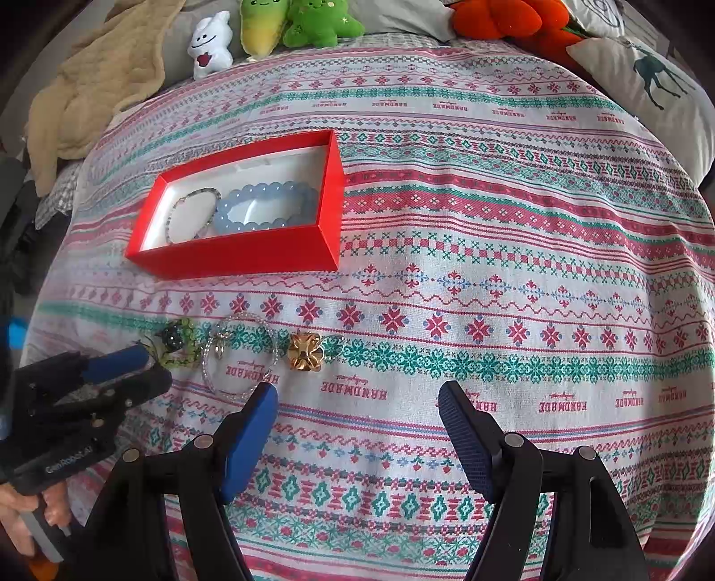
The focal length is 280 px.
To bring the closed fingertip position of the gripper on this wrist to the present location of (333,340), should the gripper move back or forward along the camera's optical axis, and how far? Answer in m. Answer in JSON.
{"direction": "forward", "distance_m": 0.049}

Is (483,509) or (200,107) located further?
(200,107)

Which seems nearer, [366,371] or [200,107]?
[366,371]

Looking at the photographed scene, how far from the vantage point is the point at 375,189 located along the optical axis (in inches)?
8.24

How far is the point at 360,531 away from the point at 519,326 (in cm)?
16.4

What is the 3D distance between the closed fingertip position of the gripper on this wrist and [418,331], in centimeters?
6.0

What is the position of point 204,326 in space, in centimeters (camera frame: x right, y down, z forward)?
(-12.0, 0.9, 19.1)

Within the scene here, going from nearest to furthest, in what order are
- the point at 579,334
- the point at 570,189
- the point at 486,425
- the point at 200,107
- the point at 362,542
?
the point at 486,425 → the point at 362,542 → the point at 579,334 → the point at 570,189 → the point at 200,107

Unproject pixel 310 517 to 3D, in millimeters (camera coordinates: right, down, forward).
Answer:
(-29, 122, 131)

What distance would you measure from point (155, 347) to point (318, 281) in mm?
157

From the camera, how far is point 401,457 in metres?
0.145

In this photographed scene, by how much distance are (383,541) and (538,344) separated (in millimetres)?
160

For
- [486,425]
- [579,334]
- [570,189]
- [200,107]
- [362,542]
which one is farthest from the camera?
[200,107]

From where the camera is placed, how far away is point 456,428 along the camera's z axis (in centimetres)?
9.1

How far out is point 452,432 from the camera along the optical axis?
9.3 centimetres

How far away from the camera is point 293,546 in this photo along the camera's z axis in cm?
12.2

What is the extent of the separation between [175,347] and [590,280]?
1.114 ft

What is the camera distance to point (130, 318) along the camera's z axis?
0.664 ft

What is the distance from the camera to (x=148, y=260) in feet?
0.572

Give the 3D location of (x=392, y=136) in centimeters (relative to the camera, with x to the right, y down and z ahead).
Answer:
(3.4, -18.1, 23.8)

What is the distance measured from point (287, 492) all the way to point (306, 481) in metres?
0.014

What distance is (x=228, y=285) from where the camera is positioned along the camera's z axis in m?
0.196

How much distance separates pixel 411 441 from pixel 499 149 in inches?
10.83

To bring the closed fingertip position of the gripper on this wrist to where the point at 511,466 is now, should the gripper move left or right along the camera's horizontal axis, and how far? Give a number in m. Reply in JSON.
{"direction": "right", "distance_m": 0.042}

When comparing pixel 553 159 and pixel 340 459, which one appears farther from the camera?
pixel 553 159

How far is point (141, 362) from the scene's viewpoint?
0.531 ft

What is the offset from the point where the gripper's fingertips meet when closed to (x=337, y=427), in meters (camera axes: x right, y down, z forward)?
(-0.014, 0.031, 0.026)
